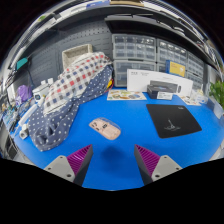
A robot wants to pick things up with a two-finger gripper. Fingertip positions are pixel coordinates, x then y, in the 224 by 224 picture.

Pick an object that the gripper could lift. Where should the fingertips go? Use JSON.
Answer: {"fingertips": [[96, 134], [111, 122]]}

